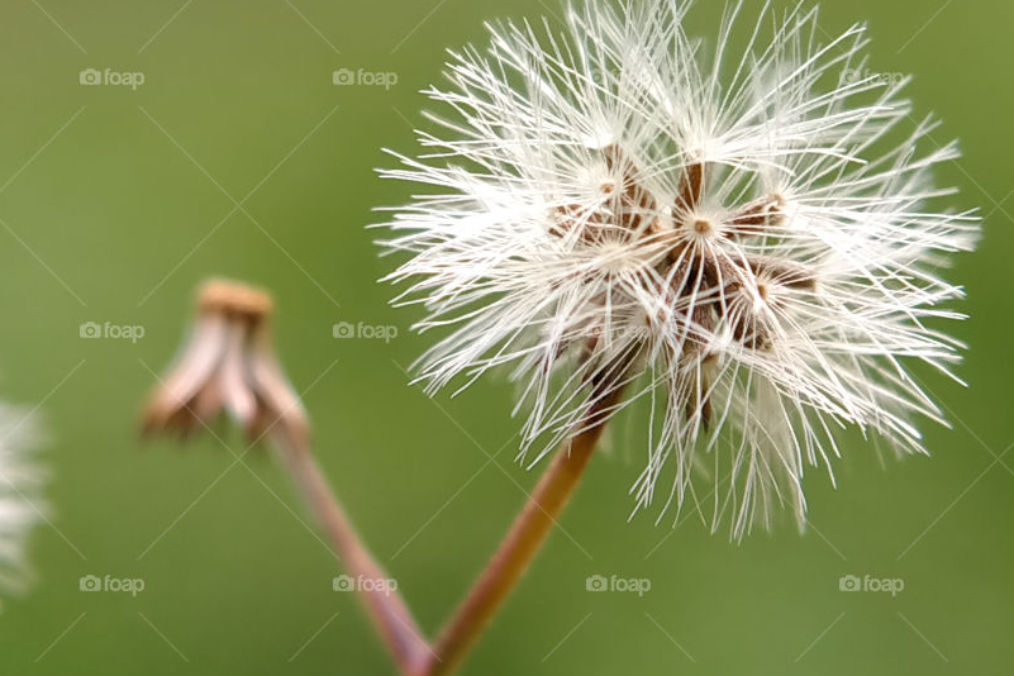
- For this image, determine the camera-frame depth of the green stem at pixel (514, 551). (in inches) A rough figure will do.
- I'd estimate 2 inches.
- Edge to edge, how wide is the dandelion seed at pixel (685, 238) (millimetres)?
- Around 15 millimetres across.
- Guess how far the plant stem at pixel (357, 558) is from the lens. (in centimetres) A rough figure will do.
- The plant stem at pixel (357, 558) sits about 6 centimetres away.
